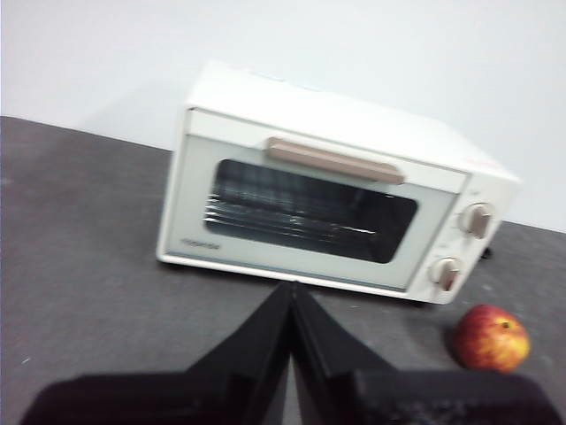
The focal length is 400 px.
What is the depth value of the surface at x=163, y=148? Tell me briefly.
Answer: Measured from the camera, the surface at x=163, y=148 is 28.7 inches away.
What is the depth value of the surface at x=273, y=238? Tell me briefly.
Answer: Measured from the camera, the surface at x=273, y=238 is 17.2 inches away.
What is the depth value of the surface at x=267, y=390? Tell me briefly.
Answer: Measured from the camera, the surface at x=267, y=390 is 3.4 inches away.
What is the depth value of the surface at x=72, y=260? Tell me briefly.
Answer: Measured from the camera, the surface at x=72, y=260 is 16.9 inches away.
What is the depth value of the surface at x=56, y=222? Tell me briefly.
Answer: Measured from the camera, the surface at x=56, y=222 is 18.7 inches away.
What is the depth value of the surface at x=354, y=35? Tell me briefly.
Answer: Measured from the camera, the surface at x=354, y=35 is 26.0 inches away.
